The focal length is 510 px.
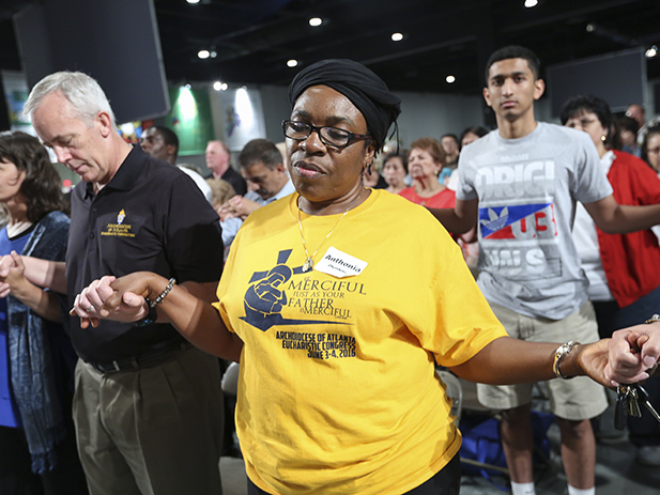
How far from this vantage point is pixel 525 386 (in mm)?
2195

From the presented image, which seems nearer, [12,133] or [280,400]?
[280,400]

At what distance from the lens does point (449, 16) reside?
9972 millimetres

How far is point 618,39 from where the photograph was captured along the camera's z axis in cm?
1280

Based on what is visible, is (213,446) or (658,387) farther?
(658,387)

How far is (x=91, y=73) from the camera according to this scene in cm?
323

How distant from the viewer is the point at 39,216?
216cm

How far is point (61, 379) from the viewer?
221 cm

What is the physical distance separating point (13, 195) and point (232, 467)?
1.66 metres

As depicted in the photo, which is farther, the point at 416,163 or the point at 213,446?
the point at 416,163

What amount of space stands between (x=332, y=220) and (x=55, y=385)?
5.26 feet

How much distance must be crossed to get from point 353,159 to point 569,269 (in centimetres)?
127

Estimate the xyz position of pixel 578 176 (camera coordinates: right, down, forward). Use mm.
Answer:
(1003, -285, 2056)

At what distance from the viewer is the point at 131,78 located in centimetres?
296

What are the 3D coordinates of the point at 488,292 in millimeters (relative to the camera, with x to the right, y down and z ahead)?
(693, 197, 2227)

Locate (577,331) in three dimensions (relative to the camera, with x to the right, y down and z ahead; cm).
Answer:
(102, 35, 210)

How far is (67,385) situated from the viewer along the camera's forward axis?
2.22 meters

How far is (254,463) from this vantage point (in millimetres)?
1231

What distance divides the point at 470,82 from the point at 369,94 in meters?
19.0

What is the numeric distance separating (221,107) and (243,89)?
0.76 metres

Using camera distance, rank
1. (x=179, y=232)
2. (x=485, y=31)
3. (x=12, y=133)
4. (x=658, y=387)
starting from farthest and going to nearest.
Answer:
1. (x=485, y=31)
2. (x=658, y=387)
3. (x=12, y=133)
4. (x=179, y=232)

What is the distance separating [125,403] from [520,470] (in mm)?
1706

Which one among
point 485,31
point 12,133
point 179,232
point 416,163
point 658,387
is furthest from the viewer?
point 485,31
